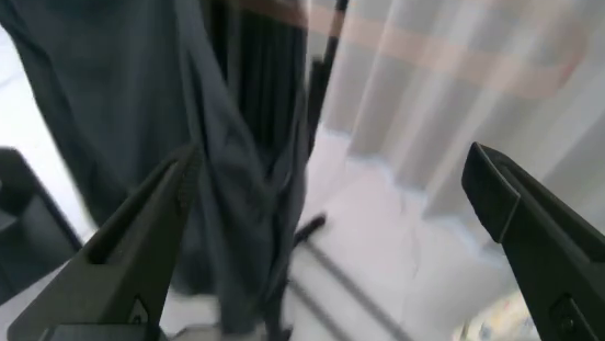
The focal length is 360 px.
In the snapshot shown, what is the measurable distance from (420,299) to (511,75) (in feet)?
2.57

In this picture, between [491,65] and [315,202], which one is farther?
[315,202]

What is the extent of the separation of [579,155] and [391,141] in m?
0.69

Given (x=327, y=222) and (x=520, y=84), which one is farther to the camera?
(x=327, y=222)

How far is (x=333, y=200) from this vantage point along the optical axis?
145.6 centimetres

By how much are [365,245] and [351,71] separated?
0.71 m

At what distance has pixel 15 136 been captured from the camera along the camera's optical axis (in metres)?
1.41

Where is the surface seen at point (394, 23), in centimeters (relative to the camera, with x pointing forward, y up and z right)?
(120.3, 51.1, 31.9)

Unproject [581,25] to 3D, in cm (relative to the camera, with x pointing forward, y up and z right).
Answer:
(82.8, 35.3, 68.1)

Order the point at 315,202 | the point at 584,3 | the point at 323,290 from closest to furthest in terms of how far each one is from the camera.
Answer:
the point at 584,3
the point at 323,290
the point at 315,202

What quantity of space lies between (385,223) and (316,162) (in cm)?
39.5

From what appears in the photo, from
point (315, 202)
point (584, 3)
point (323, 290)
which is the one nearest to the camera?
point (584, 3)

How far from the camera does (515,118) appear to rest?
1.04 m

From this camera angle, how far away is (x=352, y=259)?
128.4 centimetres

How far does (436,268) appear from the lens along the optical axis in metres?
1.31

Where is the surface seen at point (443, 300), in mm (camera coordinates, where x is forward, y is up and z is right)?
(1227, -458, 495)

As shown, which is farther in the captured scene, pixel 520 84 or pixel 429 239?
pixel 429 239

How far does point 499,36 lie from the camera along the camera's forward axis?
0.99 meters

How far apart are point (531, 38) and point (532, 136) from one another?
0.29m

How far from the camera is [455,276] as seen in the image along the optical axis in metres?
1.29

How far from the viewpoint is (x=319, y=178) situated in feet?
5.01

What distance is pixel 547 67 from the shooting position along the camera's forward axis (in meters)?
0.92

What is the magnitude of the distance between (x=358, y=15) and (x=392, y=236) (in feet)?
2.79
